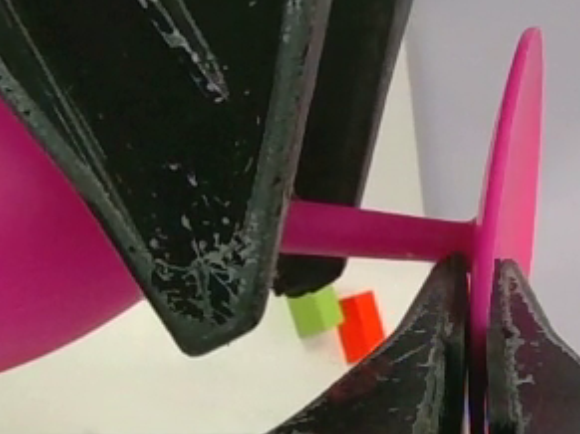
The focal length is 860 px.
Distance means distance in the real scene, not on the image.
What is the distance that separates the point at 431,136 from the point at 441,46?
9.7 centimetres

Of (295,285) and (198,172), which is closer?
(198,172)

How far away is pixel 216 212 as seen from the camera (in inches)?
4.92

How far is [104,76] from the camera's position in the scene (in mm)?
126

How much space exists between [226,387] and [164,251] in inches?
18.83

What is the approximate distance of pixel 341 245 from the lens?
0.484 feet

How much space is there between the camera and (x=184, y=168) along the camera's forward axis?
0.125 meters

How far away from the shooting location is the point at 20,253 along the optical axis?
0.149 metres

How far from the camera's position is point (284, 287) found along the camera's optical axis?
0.165m

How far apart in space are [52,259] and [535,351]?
0.084 metres

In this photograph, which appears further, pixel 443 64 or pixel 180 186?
pixel 443 64

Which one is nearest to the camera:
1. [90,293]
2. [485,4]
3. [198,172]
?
[198,172]

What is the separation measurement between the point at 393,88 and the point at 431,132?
5.8 centimetres

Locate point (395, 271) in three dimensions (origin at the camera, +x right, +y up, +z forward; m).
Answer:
(0.094, -0.049, 0.770)

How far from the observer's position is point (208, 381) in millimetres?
581

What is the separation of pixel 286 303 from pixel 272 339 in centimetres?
3.1

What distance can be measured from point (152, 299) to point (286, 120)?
0.032 m

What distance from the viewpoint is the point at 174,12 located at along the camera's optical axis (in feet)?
0.398

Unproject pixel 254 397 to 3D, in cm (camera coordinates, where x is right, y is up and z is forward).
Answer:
(-2.1, -12.0, 60.7)

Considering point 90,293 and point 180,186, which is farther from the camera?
point 90,293

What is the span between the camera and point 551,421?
0.256 ft

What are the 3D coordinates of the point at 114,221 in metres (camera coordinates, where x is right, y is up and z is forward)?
(-0.023, 0.000, 0.128)

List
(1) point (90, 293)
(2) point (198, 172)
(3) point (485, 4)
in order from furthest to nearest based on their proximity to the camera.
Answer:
1. (3) point (485, 4)
2. (1) point (90, 293)
3. (2) point (198, 172)
